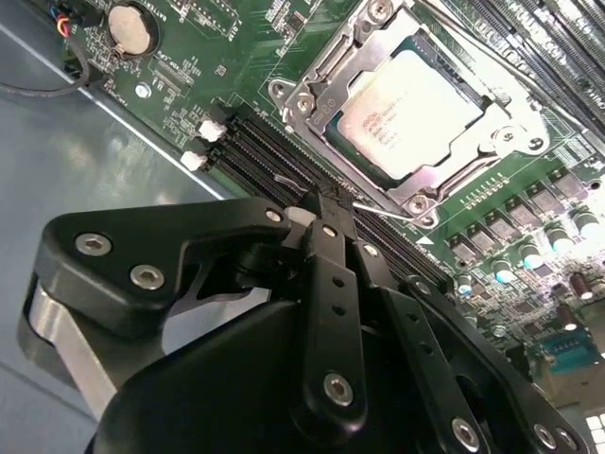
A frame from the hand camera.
What's the straight distance from the thin metal rod seen at (395, 216) over to the round coin battery seen at (130, 27)? Answer: 146 mm
Okay, the cpu cover seen at (492, 148) versus the spot at (540, 439): which one's closer to the camera? Answer: the spot at (540, 439)
Looking at this photo, what's the depth of the thin metal rod seen at (395, 216)? Answer: 184 mm
Judging from the image, how far is the spot at (524, 74) from the cpu cover seen at (492, 148)? Answer: 29 mm
